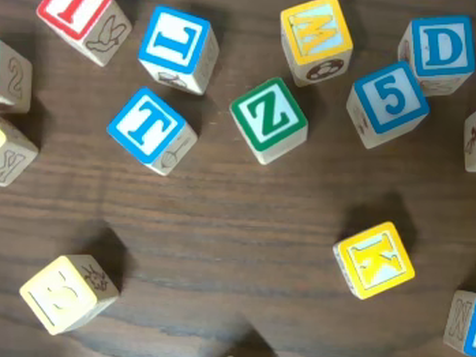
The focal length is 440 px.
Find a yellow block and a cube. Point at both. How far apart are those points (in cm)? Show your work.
Yellow block: at (368, 252), depth ≈ 21.7 cm
Cube: at (388, 105), depth ≈ 21.9 cm
Gap across the image ≈ 7.4 cm
Depth gap = 21.9 − 21.7 = 0.2 cm
Total distance = √(gap across the image² + depth gap²) = √(7.4² + 0.2²) = 7.4 cm
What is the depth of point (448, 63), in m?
0.220
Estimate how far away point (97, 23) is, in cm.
22.6
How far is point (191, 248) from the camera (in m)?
0.249
